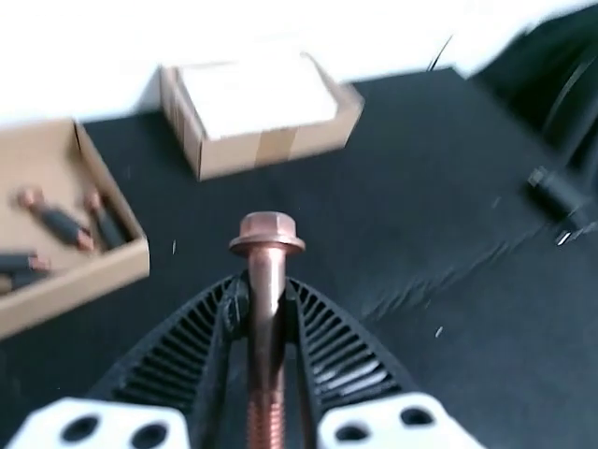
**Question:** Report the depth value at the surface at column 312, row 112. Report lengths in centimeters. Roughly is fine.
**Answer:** 46

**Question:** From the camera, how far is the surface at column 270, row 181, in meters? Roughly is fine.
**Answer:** 0.44

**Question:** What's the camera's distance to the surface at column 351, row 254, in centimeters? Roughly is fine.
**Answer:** 40

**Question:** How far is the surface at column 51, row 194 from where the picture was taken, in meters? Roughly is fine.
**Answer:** 0.37

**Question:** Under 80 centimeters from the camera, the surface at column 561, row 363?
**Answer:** Yep

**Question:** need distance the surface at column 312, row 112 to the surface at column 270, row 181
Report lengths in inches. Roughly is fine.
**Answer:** 4

